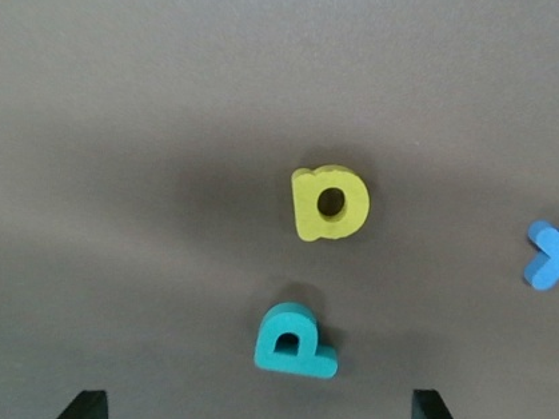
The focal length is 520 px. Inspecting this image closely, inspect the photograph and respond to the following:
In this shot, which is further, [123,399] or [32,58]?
[123,399]

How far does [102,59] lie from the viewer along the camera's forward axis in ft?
0.532

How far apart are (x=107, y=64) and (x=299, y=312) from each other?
0.105m

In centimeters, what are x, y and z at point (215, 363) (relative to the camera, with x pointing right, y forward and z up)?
(-2.4, 19.9, -5.9)

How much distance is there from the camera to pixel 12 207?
177 mm

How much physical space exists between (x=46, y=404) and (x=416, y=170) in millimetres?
167

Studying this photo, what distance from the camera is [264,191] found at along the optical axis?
6.98 inches

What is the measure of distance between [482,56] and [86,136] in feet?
0.431

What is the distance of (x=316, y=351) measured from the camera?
0.194 metres

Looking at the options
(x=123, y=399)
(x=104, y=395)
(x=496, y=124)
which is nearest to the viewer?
(x=104, y=395)

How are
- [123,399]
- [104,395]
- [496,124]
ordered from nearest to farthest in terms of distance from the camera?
1. [104,395]
2. [496,124]
3. [123,399]

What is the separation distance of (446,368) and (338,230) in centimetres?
7.8

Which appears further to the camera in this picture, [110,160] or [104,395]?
[110,160]

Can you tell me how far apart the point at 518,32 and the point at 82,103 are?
0.464ft

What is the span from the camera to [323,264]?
0.612 feet

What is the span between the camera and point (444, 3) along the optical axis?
159 millimetres

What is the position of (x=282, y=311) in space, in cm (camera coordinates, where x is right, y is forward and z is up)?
(0.1, 18.7, -3.7)

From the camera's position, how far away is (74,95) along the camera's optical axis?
166 millimetres

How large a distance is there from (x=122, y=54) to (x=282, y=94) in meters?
0.051

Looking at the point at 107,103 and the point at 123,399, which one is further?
the point at 123,399

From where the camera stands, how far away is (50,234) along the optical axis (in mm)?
180

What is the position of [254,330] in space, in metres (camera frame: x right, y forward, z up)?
(-0.009, 0.195, -0.045)

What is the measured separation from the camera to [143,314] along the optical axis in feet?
0.627
